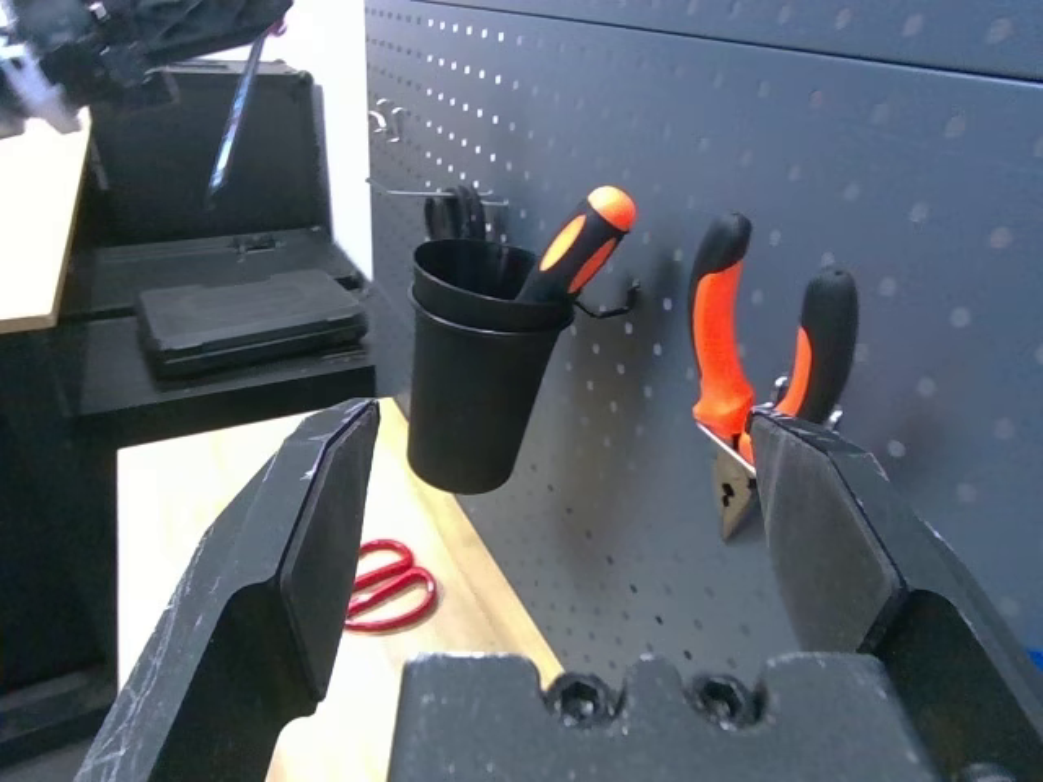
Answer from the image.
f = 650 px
Once the image is turned upside down by a half-turn rotation, is the orange-and-black-handled pliers @ (603, 219) on the right or left of the scissors @ (400, 574)? Answer: Left.
Were the photo printed and hung upside down on a wall, which of the orange-and-black-handled pliers @ (603, 219) or the scissors @ (400, 574) would be seen nearer the ceiling? Answer: The scissors.
Which sits closer to the frame's left border: the scissors @ (400, 574) or the orange-and-black-handled pliers @ (603, 219)? Answer: The scissors.
Looking from the bottom of the picture upward, is the orange-and-black-handled pliers @ (603, 219) seen later than the scissors @ (400, 574)? Answer: Yes.
